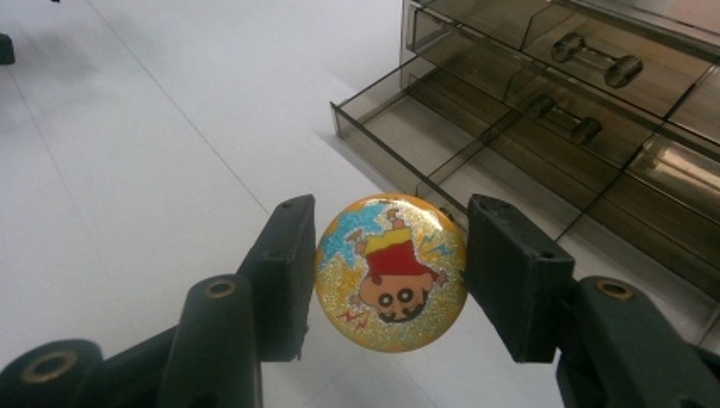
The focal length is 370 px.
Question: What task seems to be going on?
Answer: putting a badge in a drawer

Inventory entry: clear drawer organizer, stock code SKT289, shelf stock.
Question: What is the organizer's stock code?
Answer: SKT289

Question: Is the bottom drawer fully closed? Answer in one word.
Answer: No

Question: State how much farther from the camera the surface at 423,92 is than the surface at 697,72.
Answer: around 12.4 centimetres

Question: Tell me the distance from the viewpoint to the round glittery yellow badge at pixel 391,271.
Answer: around 8.6 centimetres

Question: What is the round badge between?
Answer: the two gripper jaws

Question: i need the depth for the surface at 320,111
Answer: around 27.4 centimetres

